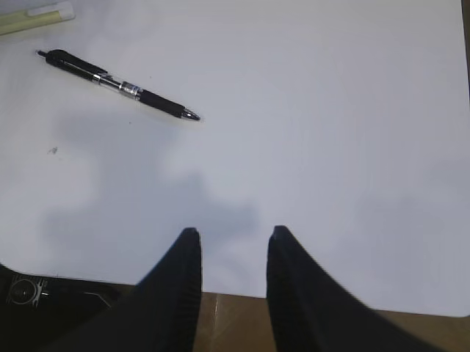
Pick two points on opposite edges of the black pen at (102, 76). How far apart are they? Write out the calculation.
Physical size ≈ 14.5 cm
Opposite edges: (40, 50), (199, 117)
Size in pixels = √((199 - 40)² + (117 - 50)²) = 173 px
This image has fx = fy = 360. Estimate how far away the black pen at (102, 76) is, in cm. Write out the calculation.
Depth = focal length × physical size / size in pixels = 360 × 14.5 / 173 = 30.2 cm
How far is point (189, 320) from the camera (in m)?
0.093
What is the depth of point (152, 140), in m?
0.312
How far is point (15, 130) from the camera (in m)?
0.295
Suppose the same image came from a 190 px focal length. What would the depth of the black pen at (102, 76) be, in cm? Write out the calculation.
Depth = focal length × physical size / size in pixels = 190 × 14.5 / 173 = 15.9 cm
